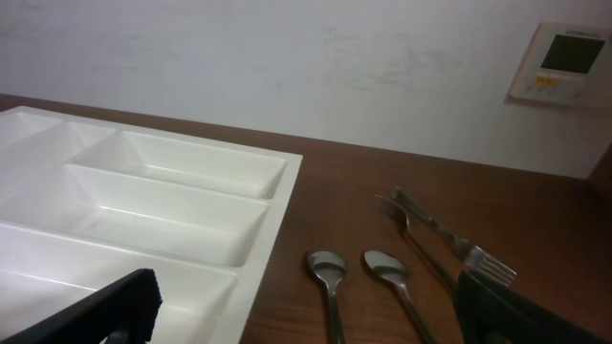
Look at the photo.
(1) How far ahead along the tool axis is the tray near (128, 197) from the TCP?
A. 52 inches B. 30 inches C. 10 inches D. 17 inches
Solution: C
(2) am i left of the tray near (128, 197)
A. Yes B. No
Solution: B
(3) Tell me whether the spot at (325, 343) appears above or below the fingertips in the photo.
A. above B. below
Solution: B
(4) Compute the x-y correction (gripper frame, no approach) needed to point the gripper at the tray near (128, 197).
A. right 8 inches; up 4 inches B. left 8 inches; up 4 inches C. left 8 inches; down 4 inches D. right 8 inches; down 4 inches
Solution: C
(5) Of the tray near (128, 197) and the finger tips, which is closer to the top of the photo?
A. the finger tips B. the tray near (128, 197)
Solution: B
